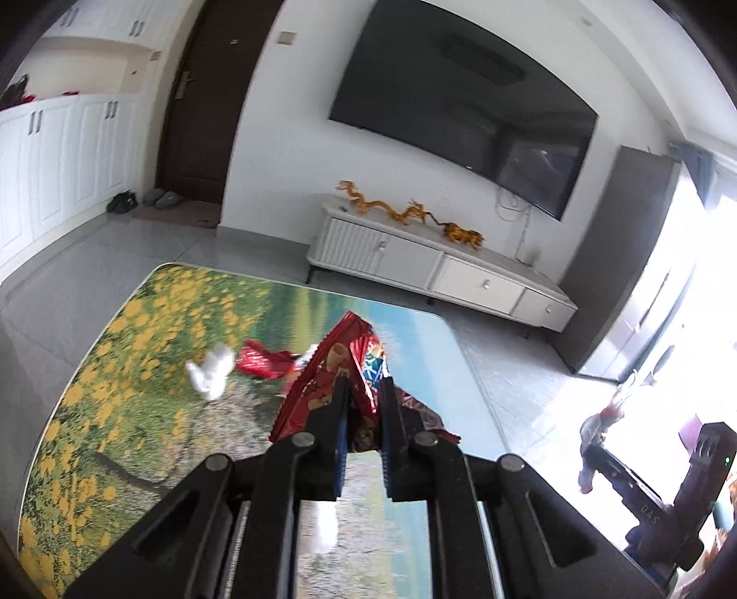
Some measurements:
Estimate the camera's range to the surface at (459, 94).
approx. 1.100 metres
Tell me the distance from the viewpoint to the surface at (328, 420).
approx. 0.082 metres
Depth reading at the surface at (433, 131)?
approx. 1.228 metres
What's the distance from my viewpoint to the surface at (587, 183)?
approx. 1.417 metres
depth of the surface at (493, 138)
approx. 1.241 metres
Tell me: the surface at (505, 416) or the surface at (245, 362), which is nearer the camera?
the surface at (245, 362)
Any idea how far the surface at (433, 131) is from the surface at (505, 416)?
approx. 1.435 metres
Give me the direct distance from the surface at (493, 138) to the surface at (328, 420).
approx. 1.692 metres
